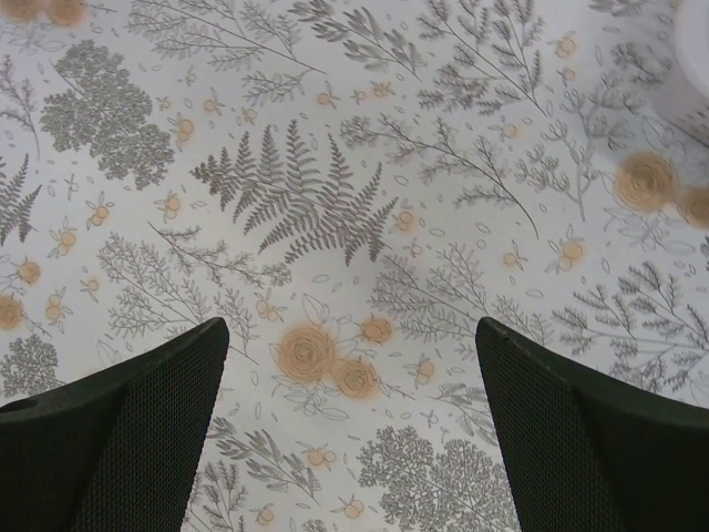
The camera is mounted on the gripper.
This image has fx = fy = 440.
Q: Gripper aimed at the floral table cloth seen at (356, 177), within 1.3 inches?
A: no
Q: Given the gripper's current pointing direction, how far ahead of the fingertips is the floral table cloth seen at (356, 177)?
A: 6.8 inches
